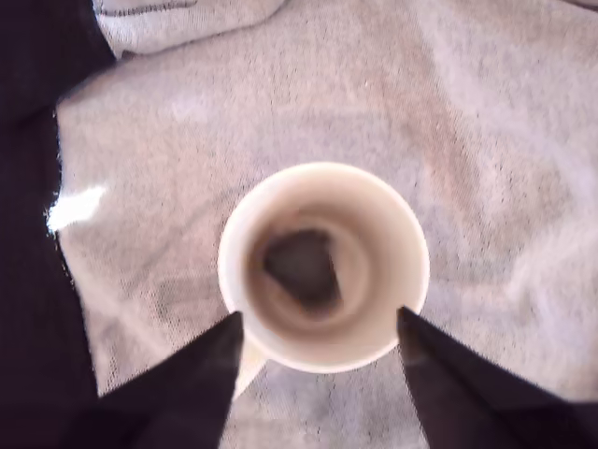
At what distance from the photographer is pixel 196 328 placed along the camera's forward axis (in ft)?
0.74

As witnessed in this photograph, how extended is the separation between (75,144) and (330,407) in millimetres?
204

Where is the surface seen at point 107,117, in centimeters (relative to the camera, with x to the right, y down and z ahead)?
(-11.3, -6.2, 24.8)

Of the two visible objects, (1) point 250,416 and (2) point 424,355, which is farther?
(1) point 250,416

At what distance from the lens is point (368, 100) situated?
25.6 centimetres

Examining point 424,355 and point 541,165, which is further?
point 541,165

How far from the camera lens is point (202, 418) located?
0.321ft

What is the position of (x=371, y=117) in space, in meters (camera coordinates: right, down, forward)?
(0.041, -0.063, 0.254)

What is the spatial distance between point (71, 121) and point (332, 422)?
223mm

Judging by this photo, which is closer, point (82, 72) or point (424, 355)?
point (424, 355)

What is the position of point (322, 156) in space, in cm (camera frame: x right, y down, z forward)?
(1.2, -3.9, 24.8)

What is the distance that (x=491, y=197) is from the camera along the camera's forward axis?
24.7cm

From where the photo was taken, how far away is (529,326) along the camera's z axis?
0.23 m

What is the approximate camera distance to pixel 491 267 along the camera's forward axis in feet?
0.79

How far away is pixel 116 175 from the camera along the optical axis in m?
0.24

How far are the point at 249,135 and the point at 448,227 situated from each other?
0.419ft

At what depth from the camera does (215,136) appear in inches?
9.75

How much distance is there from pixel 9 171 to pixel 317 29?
0.20 meters

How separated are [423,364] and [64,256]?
0.669ft

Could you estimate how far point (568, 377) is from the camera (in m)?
0.23

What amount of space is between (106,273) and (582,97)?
0.983ft
